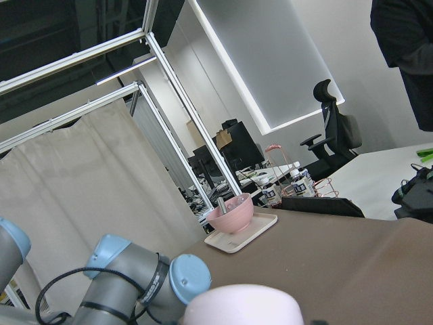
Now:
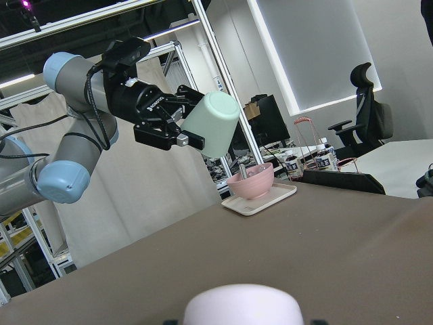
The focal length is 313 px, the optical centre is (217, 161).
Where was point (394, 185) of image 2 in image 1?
[370, 201]
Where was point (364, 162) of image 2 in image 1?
[338, 180]
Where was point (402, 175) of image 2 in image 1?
[377, 189]
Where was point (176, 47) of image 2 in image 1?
[139, 86]
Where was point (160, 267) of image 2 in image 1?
out of view
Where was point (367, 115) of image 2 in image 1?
[335, 128]
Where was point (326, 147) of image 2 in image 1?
[300, 171]
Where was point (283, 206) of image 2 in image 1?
[267, 239]
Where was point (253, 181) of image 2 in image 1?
[233, 215]
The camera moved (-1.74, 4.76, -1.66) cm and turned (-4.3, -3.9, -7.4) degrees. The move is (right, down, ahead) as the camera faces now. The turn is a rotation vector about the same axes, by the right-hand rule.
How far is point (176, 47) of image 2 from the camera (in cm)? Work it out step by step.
Match in image 1: (139, 86)
Lens distortion: small
Corrected for the turn = (139, 86) rotated by (4.3, 3.9, 7.4) degrees = (172, 54)
Parallax in y = 54 - 47 = 7 px, too small to triangulate
Estimated depth: about 199.6 cm
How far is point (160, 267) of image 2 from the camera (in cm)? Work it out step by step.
Match in image 1: out of view, so can't triangulate
Estimated depth: about 91.9 cm
